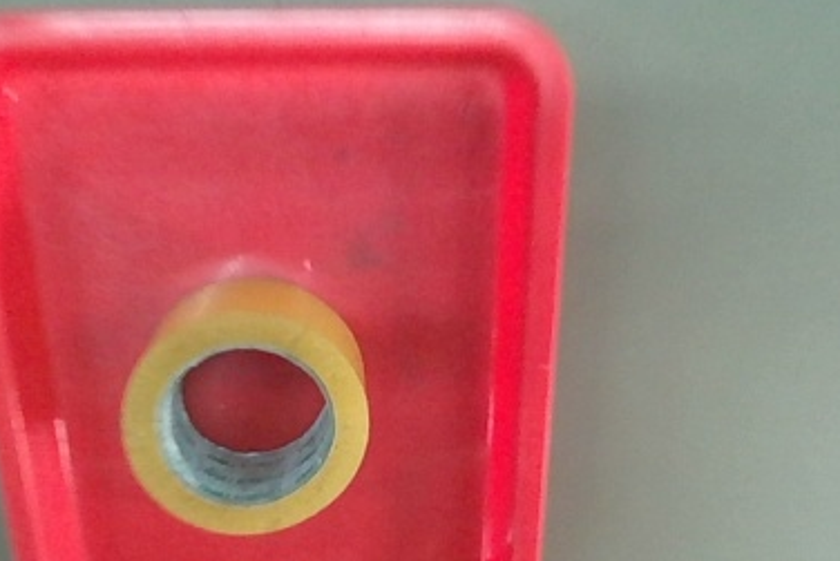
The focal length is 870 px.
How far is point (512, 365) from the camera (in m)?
0.420
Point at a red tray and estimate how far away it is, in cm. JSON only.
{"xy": [369, 157], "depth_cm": 39.4}
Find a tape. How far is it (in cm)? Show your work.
Location: (220, 488)
Opposite edges: (244, 280), (244, 533)
Span in pixels = 533 − 280 = 253 px
True span ≈ 11.9 cm
Depth = focal length × true span / span in pixels = 870 × 11.9 / 253 = 40.9 cm
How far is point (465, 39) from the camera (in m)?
0.356
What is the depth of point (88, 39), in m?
0.348
